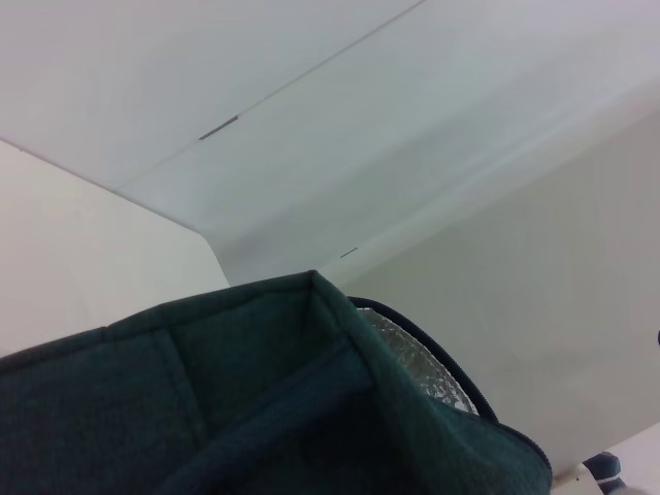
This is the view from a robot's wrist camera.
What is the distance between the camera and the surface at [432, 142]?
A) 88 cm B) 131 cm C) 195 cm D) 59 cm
A)
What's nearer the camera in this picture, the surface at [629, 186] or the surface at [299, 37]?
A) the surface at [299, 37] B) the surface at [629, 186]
A)
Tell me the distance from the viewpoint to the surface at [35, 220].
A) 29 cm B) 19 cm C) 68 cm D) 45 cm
D)
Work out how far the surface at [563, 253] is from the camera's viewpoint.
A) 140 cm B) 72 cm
A)
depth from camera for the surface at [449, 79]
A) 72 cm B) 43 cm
A)
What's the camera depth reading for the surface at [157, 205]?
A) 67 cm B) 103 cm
A)
